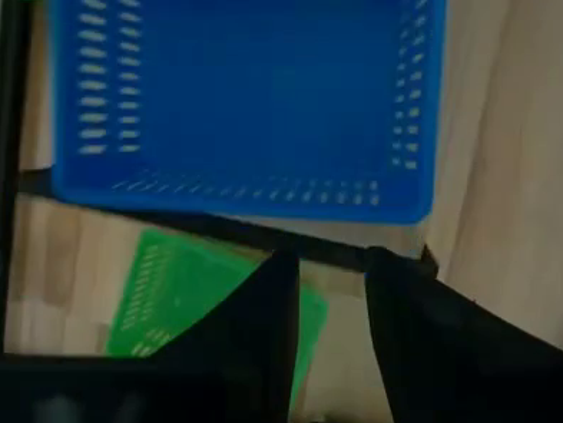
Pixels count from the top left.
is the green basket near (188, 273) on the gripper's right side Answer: no
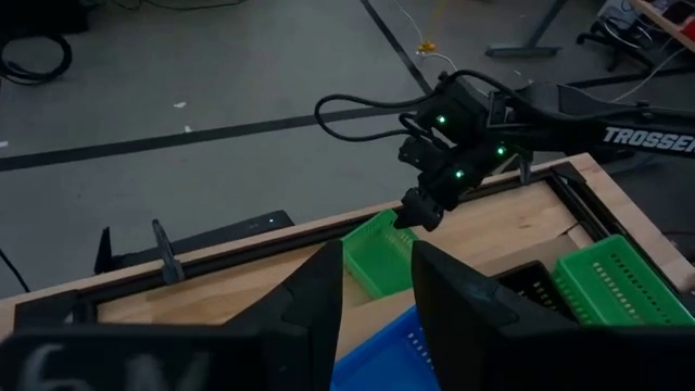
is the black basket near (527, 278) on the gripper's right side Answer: yes
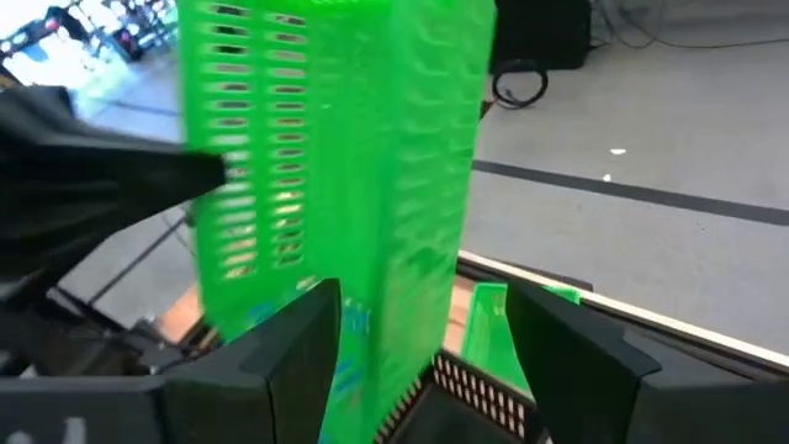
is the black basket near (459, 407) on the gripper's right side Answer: yes
